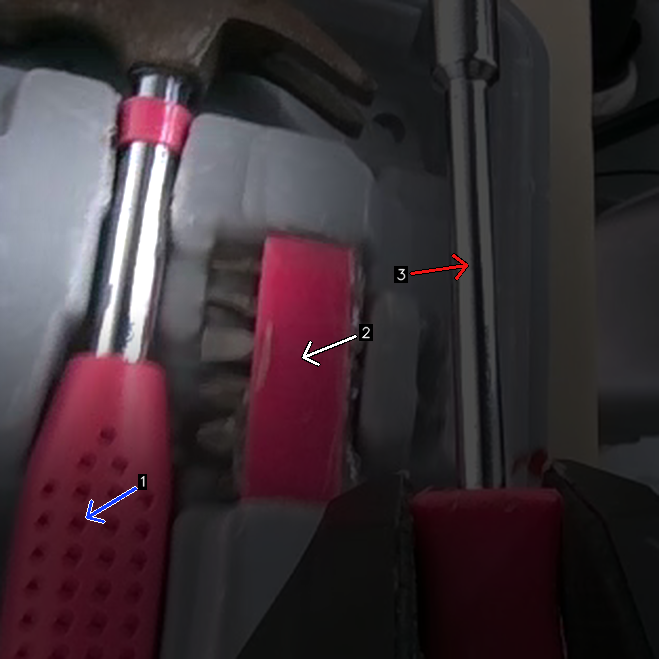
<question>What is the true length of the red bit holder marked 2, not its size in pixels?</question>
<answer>About 4.3 centimetres.</answer>
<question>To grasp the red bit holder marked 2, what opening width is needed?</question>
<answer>About 1.6 centimetres.</answer>
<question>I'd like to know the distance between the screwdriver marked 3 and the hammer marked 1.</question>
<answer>About 6.3 centimetres.</answer>
